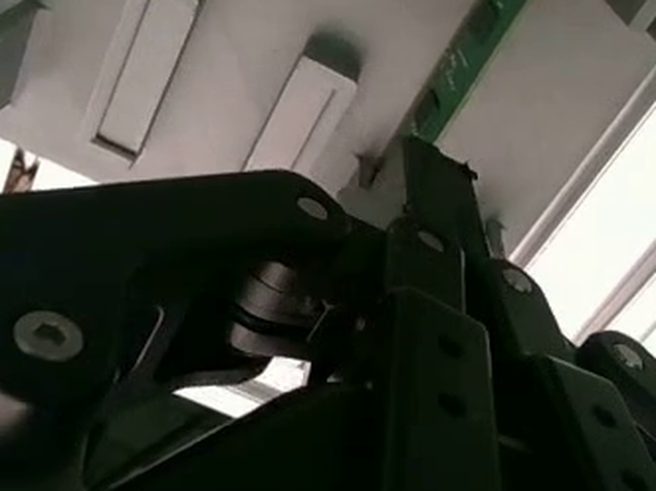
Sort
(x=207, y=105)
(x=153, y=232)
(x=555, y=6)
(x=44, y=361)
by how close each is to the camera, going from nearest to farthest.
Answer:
(x=44, y=361), (x=153, y=232), (x=555, y=6), (x=207, y=105)

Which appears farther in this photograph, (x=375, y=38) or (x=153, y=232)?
(x=375, y=38)

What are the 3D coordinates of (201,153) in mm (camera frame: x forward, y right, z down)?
(244, -39, -28)

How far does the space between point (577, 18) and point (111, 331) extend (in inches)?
6.90

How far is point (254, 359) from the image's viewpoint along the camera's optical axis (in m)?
0.113

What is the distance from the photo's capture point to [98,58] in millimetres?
230

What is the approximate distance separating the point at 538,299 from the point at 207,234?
2.25 inches

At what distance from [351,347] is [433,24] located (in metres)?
0.135

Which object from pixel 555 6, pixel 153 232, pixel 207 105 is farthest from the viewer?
pixel 207 105

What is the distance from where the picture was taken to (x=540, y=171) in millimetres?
238

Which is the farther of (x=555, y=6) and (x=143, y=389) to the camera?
(x=555, y=6)

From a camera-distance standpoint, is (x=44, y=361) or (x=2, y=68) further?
(x=2, y=68)

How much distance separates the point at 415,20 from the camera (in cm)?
21.6

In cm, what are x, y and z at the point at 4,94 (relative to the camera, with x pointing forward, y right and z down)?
(23.0, -9.3, -4.4)

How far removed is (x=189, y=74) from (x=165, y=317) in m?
0.142

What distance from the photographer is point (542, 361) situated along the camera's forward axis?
104 millimetres

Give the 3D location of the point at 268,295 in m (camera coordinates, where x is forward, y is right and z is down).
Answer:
(0.113, -0.008, 0.007)

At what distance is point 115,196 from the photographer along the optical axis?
9.9 centimetres

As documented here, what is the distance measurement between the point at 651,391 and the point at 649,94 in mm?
143

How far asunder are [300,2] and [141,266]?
0.472 feet

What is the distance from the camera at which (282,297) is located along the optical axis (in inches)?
4.47

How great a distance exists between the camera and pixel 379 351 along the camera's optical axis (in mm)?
94

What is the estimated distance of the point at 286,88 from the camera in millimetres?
220
